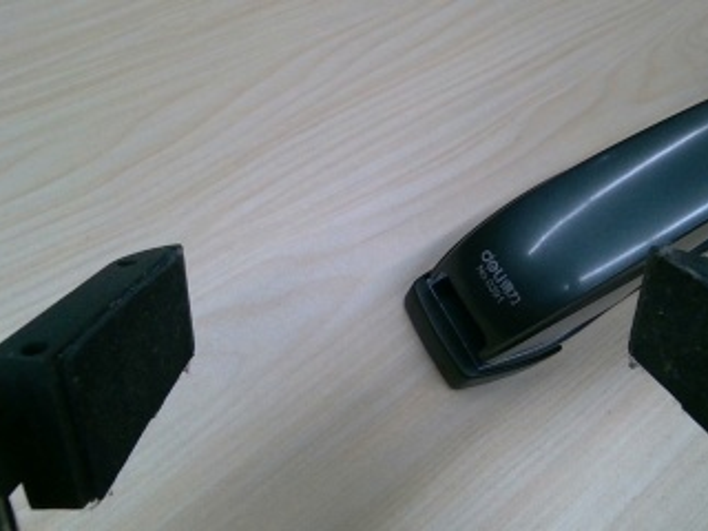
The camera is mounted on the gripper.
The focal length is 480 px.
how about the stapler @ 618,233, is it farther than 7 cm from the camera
yes
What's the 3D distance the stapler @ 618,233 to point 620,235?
about 0.1 cm
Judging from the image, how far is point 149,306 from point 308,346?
about 11.5 cm
